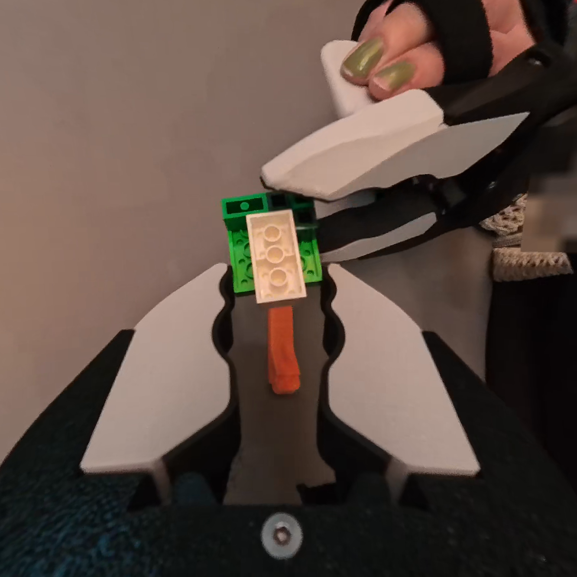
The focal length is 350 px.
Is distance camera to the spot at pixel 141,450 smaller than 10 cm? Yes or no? yes
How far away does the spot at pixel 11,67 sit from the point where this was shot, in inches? Maybe 6.6 in.
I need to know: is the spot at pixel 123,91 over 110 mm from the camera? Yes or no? yes
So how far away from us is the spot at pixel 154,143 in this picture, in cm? I'd say 19.7 cm.
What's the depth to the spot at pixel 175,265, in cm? Approximately 19.1 cm.
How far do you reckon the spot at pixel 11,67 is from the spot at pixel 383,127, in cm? Looks like 18.4 cm.
